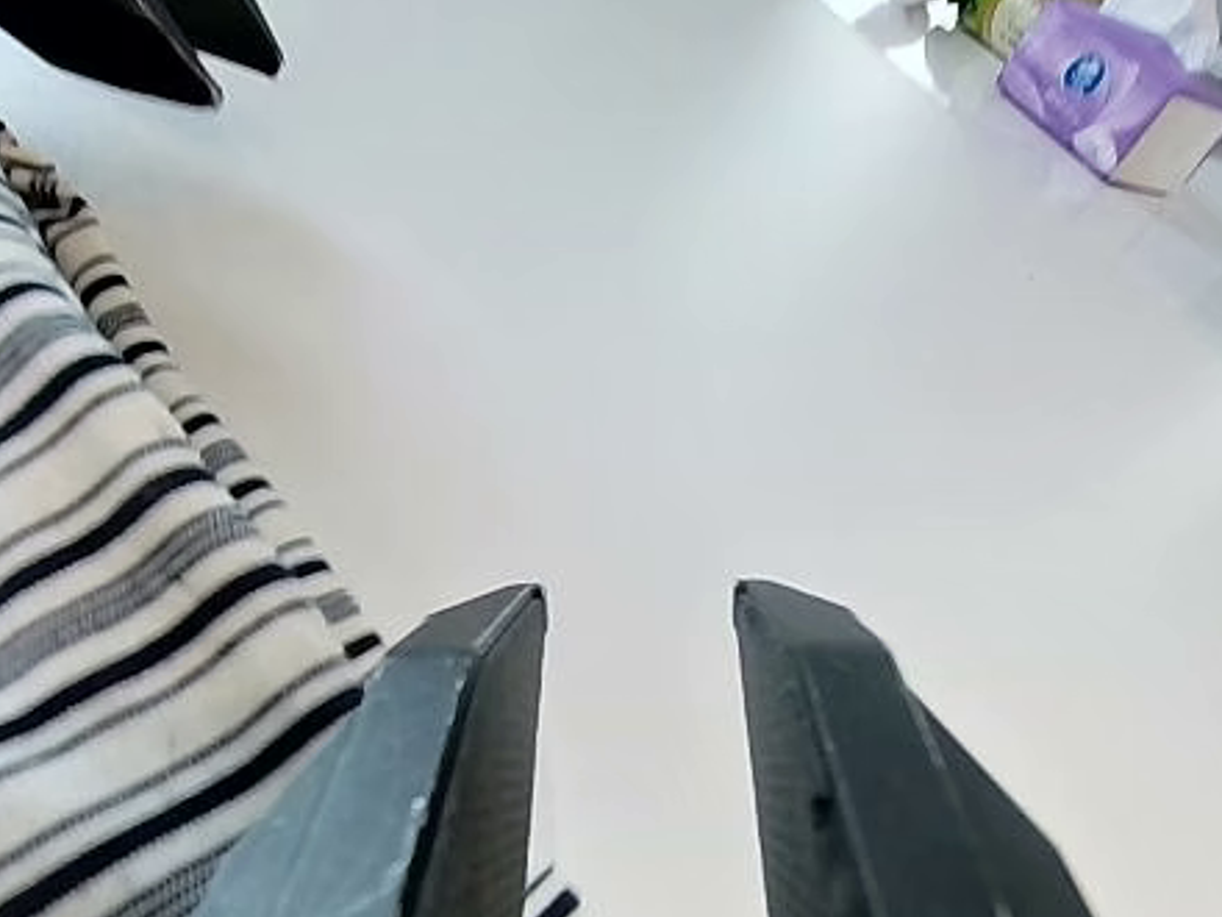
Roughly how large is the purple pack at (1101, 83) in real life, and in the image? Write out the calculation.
Actual size ≈ 16.1 cm
Edges: (1033, 27), (1198, 163)
Size in the image = √((1198 − 1033)² + (163 − 27)²) = 214 px
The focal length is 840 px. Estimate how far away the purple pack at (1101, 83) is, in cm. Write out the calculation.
Depth = focal length × actual size / size in the image = 840 × 16.1 / 214 = 63.2 cm
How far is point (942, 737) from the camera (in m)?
0.068
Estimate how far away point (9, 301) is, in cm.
16.4
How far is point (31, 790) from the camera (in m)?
0.124
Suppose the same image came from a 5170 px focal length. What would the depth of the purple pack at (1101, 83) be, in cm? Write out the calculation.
Depth = focal length × actual size / size in the image = 5170 × 16.1 / 214 = 389.0 cm
